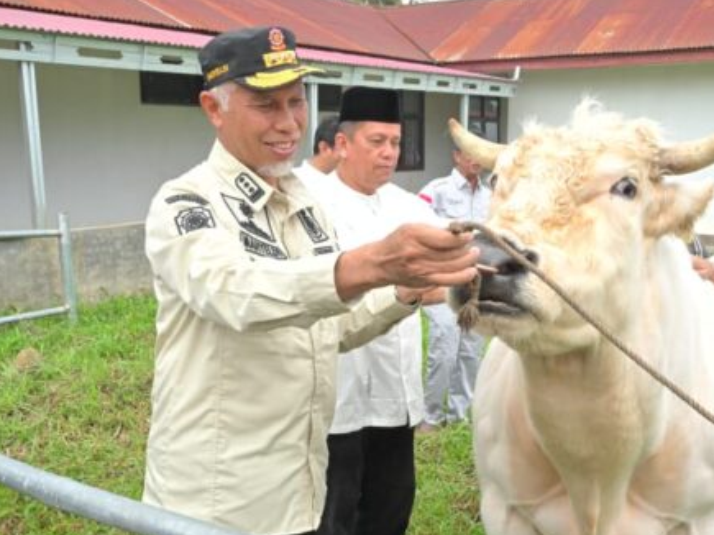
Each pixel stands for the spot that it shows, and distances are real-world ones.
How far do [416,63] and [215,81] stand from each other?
13.1 m

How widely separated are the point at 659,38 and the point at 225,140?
12847 millimetres

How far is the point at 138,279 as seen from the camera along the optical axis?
8.66m

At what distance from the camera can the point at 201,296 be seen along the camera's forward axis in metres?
1.54

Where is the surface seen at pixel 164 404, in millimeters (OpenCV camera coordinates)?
(-424, 304, 1798)

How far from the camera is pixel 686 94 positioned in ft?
43.4

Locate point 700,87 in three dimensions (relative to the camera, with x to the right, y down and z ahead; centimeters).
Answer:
(562, -294, 1308)

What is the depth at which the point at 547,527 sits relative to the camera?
7.84 ft

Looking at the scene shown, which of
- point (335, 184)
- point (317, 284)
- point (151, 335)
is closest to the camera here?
point (317, 284)

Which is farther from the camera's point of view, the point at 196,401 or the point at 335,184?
the point at 335,184

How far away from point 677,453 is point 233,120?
1524 mm

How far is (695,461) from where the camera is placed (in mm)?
2273

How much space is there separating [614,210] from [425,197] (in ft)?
12.9

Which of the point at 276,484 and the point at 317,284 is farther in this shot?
the point at 276,484

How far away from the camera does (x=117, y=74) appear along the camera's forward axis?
10486 mm

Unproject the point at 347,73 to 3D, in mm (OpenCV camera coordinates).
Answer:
(-128, -2676, 11258)

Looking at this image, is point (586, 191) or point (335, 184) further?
point (335, 184)

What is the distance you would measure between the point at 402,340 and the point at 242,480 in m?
1.47

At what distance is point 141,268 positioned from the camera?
341 inches

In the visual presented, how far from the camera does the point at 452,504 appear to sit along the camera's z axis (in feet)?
13.1

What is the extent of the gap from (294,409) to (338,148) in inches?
68.0

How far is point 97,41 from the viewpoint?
27.8ft

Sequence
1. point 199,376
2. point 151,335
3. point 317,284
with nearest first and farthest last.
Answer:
1. point 317,284
2. point 199,376
3. point 151,335
